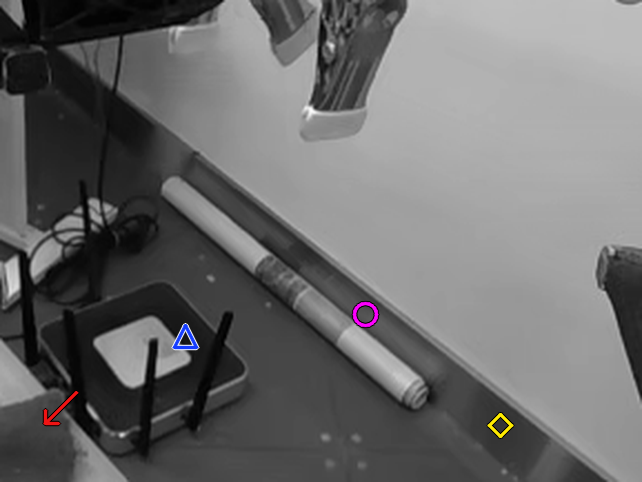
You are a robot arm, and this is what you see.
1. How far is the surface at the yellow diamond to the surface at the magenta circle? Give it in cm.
My estimate is 24.5 cm.
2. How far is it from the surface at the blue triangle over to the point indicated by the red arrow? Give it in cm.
I get 81.6 cm.
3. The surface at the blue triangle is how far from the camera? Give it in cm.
118.7 cm.
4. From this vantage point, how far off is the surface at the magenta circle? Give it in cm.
128.8 cm, roughly.
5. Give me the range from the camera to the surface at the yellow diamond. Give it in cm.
The depth is 117.8 cm.
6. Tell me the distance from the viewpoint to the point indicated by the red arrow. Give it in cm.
The depth is 37.5 cm.
